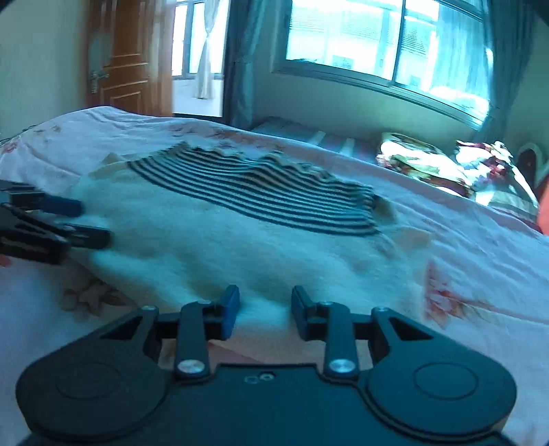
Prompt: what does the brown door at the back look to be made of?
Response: Wood

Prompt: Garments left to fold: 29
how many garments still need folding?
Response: There are 29 garments left to fold.

Prompt: How far away does the wooden door located at (127,58) sit from the point where this was shot in centimetres?
Response: 152.8 centimeters.

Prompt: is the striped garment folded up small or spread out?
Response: It's spread out across the bed.

Prompt: What's the 3D distance the wooden door located at (127,58) to pixel (301,130) in centimetres?
Response: 161.1 centimeters.

Prompt: How far do you reckon pixel (322,105) is from pixel (198,312) in centimetres?
Response: 183.6 centimeters.

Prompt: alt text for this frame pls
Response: A pale garment with dark stripes lies spread on a bed in front of a robot gripper, with a window and a door behind.

